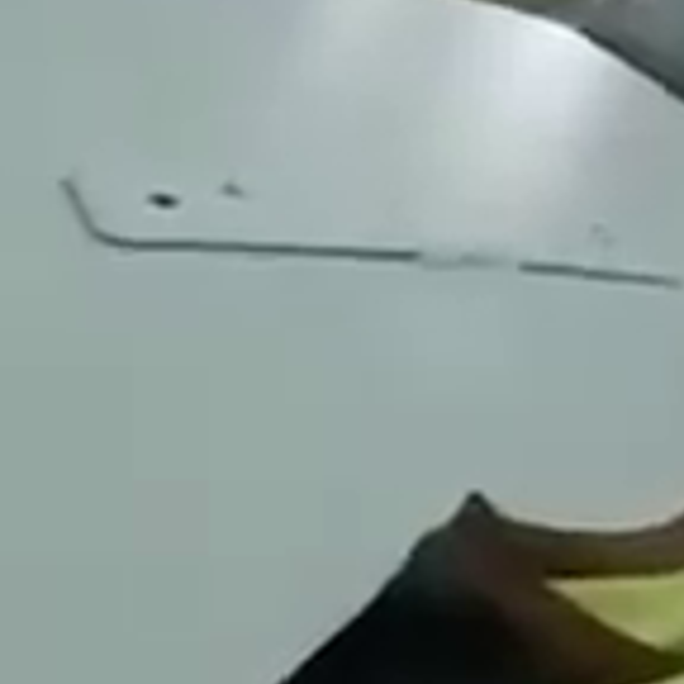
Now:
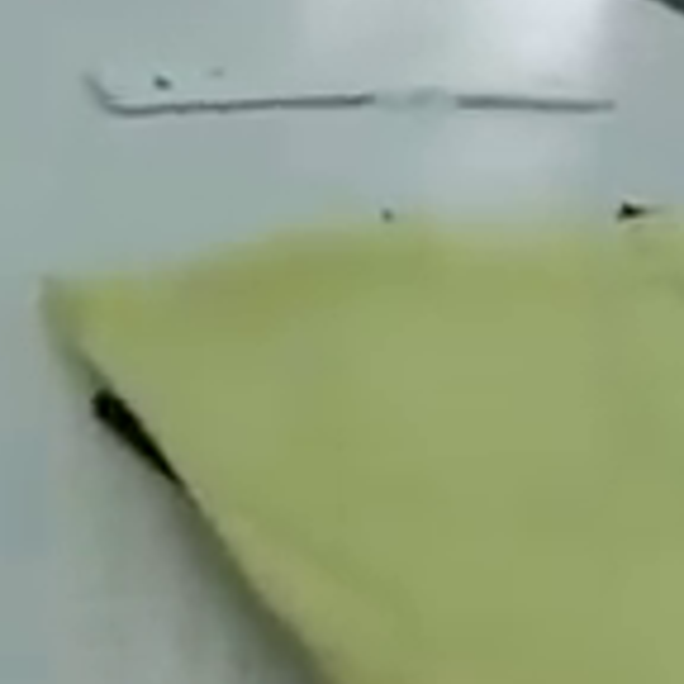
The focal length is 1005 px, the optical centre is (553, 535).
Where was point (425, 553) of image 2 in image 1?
out of view
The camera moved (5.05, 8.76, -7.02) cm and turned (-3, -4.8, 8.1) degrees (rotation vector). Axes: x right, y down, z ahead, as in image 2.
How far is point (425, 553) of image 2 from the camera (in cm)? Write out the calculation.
In image 1: out of view, so can't triangulate
Estimated depth ~ 20.4 cm
